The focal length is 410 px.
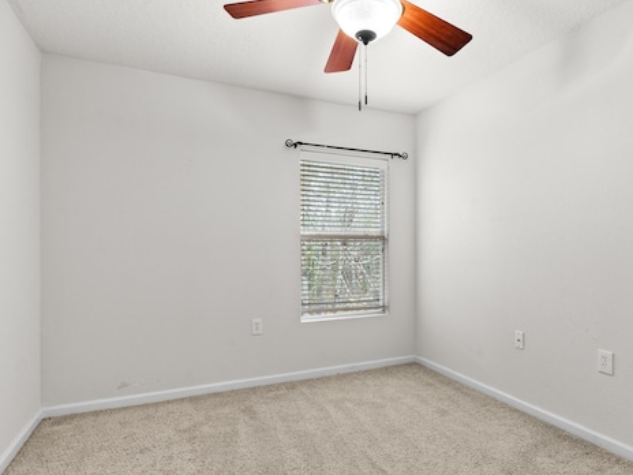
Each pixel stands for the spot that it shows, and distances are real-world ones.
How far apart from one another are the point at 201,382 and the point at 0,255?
5.06 ft

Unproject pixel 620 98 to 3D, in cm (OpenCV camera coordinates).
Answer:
(159, -72, 204)

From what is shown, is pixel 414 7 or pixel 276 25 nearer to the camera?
pixel 414 7

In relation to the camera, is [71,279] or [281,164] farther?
[281,164]

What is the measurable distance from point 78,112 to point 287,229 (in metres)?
1.60

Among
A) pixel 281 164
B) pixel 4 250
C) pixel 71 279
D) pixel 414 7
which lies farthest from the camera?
pixel 281 164

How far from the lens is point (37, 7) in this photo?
238cm

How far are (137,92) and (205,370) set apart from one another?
205cm

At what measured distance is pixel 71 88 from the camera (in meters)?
2.93

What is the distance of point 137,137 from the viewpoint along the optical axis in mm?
3064

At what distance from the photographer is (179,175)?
315 centimetres

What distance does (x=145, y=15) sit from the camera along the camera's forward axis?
2.39 metres

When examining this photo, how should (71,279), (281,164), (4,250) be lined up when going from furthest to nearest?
(281,164) → (71,279) → (4,250)

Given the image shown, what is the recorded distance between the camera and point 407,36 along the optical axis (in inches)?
97.2

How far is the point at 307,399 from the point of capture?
294cm

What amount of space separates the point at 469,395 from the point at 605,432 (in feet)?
3.14

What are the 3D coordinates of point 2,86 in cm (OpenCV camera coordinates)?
(-155, -74, 227)

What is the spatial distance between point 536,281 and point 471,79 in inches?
62.3

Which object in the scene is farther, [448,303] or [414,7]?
[448,303]

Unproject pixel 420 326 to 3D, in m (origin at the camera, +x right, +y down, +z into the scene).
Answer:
(0.98, 0.84, 3.74)

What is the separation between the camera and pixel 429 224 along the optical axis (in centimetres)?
363

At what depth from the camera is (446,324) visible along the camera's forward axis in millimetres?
3374

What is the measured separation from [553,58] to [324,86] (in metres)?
1.60
